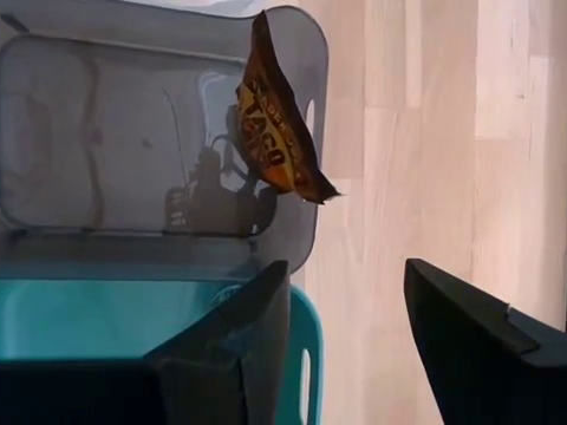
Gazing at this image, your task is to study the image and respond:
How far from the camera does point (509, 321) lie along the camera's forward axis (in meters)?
0.065

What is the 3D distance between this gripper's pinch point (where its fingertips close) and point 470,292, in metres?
0.035

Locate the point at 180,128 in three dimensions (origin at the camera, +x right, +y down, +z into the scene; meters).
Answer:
(-0.069, -0.057, 0.263)

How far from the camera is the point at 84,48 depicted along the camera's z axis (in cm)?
24.9

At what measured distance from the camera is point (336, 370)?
303 millimetres

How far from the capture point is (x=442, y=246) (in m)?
0.304

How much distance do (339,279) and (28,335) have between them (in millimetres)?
213

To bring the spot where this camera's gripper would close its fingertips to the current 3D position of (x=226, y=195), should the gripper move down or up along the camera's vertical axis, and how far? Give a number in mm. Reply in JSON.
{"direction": "up", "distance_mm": 31}

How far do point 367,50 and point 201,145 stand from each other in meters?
0.139

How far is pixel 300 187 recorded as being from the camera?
18.1cm

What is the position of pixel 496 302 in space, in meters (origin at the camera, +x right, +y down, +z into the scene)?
(0.043, 0.018, 0.074)

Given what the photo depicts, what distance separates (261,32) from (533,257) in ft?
1.003

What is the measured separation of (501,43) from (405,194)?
144 millimetres

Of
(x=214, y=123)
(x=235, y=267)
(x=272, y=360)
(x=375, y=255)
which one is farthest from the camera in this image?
(x=375, y=255)

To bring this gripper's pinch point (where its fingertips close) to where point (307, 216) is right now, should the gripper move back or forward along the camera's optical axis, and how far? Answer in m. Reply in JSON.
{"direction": "forward", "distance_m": 0.103}

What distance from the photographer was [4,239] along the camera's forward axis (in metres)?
0.245

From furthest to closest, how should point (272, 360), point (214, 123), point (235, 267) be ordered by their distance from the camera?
1. point (214, 123)
2. point (235, 267)
3. point (272, 360)

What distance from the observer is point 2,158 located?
0.249 meters

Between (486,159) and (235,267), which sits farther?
(486,159)

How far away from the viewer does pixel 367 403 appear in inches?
12.26

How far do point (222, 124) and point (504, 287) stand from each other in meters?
0.271

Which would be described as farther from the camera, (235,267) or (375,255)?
(375,255)

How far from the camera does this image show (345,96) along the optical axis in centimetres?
27.8

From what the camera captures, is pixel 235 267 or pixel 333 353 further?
pixel 333 353

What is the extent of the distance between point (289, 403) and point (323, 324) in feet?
0.215

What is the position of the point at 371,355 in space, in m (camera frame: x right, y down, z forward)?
(0.072, 0.117, 0.307)

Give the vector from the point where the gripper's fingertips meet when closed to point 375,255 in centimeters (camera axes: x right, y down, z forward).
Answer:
(5.3, 1.5, 18.9)
